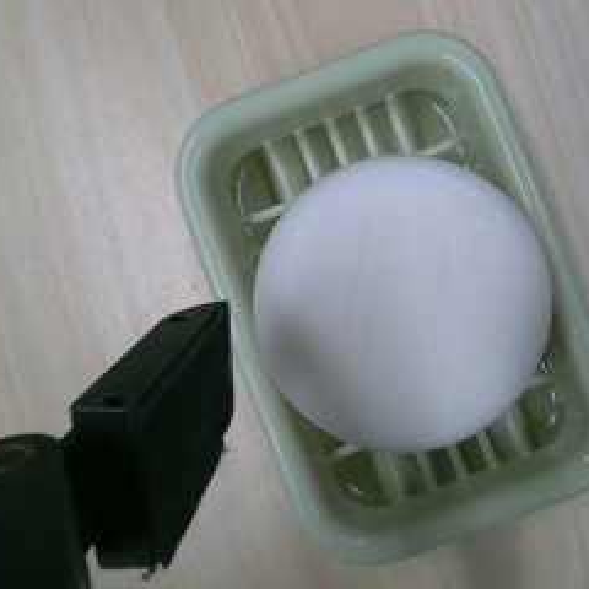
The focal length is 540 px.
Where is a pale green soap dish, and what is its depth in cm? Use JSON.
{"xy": [406, 99], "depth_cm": 15.1}
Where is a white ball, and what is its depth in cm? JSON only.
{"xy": [401, 293], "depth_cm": 11.1}
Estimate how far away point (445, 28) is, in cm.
16.2
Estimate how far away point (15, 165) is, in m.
0.166
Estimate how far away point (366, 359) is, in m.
0.111
